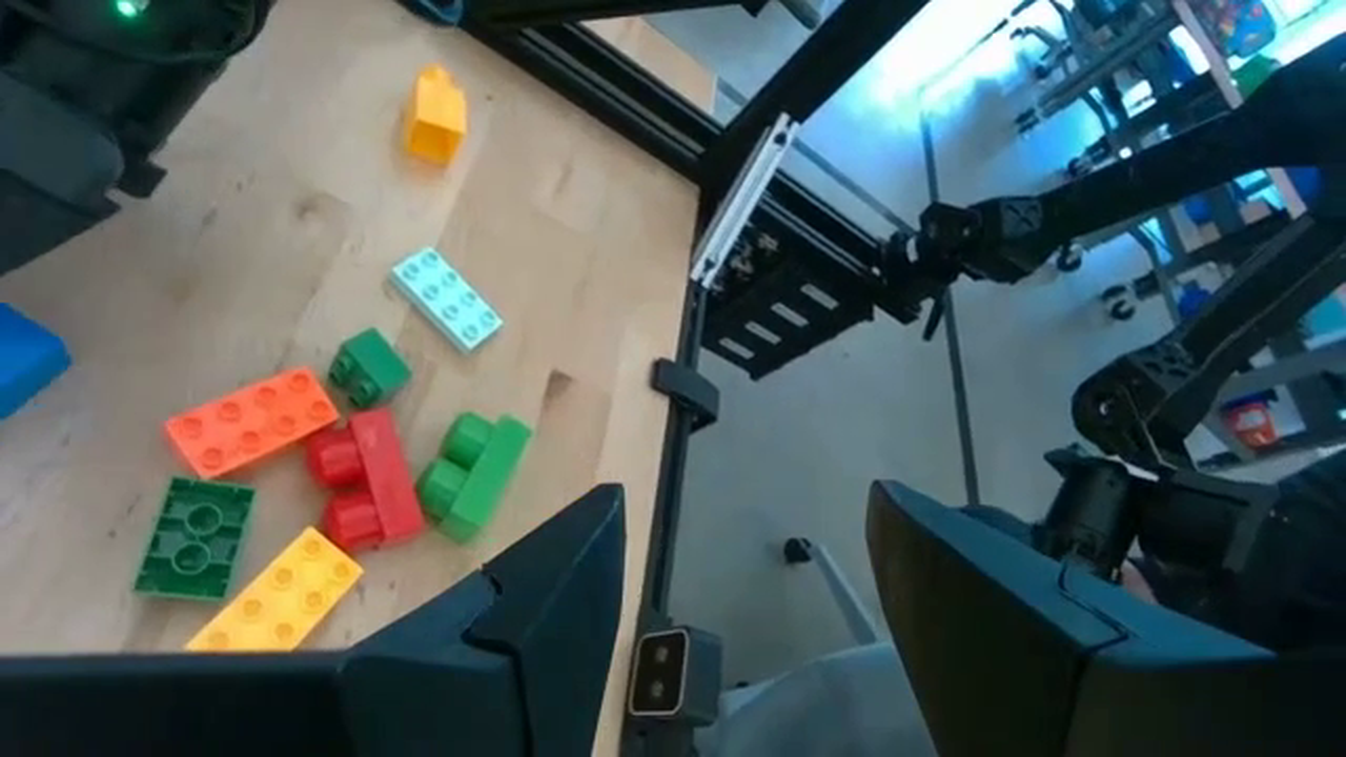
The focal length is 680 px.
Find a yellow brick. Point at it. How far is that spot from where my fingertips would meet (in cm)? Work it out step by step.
Where the fingertips would meet: pixel (741, 504), depth ~ 11.0 cm
Yellow brick: pixel (278, 608), depth ~ 28.2 cm
Ahead = object depth - fingertip depth = 28.2 - 11.0 = 17.2 cm
Right of the fingertips ~ -17.7 cm
Down from the fingertips ~ 7.4 cm
Distance = sqrt(ahead**2 + right**2 + down**2) = sqrt(17.2**2 + (-17.7)**2 + 7.4**2) = 25.8 cm
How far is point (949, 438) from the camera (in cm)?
231.2
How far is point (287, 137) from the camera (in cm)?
39.4
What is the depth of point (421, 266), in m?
0.404
